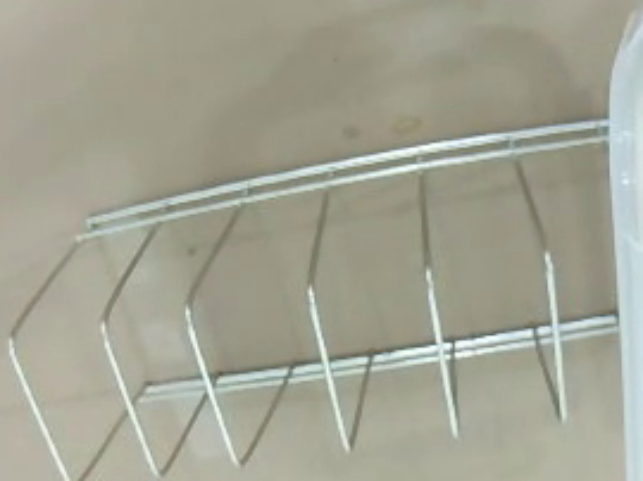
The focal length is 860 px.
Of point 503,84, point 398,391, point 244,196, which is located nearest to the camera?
point 503,84

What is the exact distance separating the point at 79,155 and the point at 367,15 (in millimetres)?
138

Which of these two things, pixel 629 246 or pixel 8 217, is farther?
pixel 8 217

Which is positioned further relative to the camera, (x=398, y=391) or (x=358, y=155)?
(x=398, y=391)

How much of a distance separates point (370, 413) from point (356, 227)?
9.3 cm

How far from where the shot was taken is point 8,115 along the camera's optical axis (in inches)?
14.45

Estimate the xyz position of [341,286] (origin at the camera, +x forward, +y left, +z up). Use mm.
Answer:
(380, -9, -20)

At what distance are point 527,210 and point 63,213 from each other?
20.4 centimetres

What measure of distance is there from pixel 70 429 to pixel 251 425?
3.81 inches

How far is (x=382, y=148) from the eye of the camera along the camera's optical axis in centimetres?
35.5

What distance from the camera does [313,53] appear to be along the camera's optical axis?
0.344m

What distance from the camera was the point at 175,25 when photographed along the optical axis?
34.5cm

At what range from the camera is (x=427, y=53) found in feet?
1.110

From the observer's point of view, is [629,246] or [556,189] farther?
[556,189]

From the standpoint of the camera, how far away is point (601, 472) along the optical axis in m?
0.403

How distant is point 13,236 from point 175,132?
0.096 meters

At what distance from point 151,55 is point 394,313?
6.01 inches

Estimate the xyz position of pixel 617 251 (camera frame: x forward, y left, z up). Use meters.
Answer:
(0.197, -0.070, -0.002)

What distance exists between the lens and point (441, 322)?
0.382 metres

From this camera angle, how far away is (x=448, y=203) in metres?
0.361

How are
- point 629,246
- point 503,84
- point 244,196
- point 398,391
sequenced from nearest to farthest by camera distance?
point 629,246, point 503,84, point 244,196, point 398,391

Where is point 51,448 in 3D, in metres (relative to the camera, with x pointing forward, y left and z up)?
(0.418, 0.139, -0.103)

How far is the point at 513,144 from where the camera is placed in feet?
1.140
